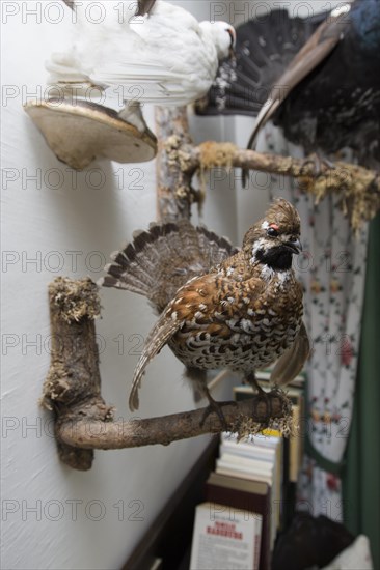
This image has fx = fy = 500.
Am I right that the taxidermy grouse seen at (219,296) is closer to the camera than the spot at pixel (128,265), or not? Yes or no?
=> Yes
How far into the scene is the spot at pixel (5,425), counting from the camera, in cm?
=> 60.6
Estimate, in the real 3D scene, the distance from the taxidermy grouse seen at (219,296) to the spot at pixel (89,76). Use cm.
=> 31.1
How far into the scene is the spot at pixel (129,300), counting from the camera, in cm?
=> 85.7
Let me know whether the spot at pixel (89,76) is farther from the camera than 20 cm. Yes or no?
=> Yes
